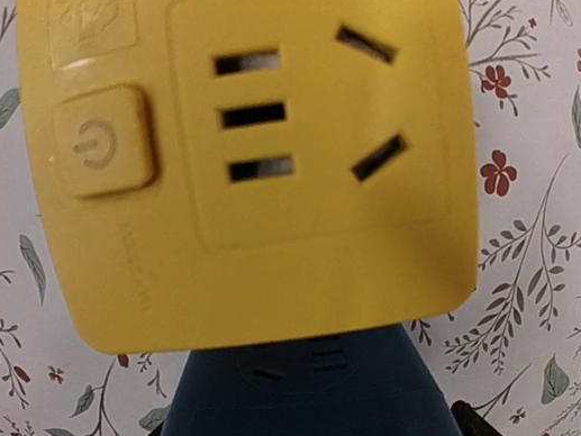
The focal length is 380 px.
If I'm looking through this camera, how far away is the surface at 534,244? [centimeters] Tell me briefly. Around 13.8 cm.
Need the closer of the surface at 21,243 and the surface at 23,427 to the camera. Tell me briefly. The surface at 21,243, I think.
From the camera's point of view, is the surface at 42,234 or the surface at 70,80 farther away? Tell me briefly. Probably the surface at 42,234.
How far back from the lens is the surface at 548,372? [centimeters] Tell me briefly. 15.4 cm or so.
From this vantage point, how far off is the surface at 28,162? [centimeters] Tell me briefly. Looks like 13.2 cm.
